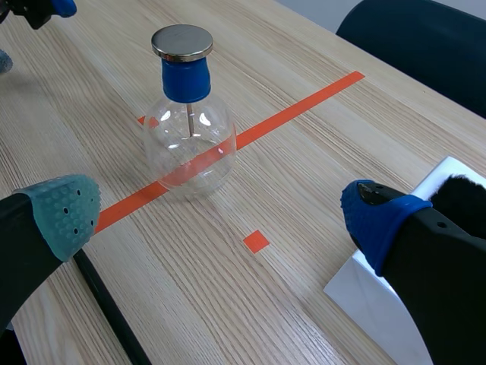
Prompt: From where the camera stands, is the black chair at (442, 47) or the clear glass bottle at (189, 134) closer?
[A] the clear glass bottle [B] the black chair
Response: [A] the clear glass bottle

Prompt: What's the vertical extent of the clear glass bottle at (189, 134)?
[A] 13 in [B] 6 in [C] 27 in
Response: [B] 6 in

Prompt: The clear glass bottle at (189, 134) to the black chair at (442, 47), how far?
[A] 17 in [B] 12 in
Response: [A] 17 in

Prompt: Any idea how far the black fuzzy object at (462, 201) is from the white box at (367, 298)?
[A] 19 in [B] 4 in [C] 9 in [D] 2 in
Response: [B] 4 in

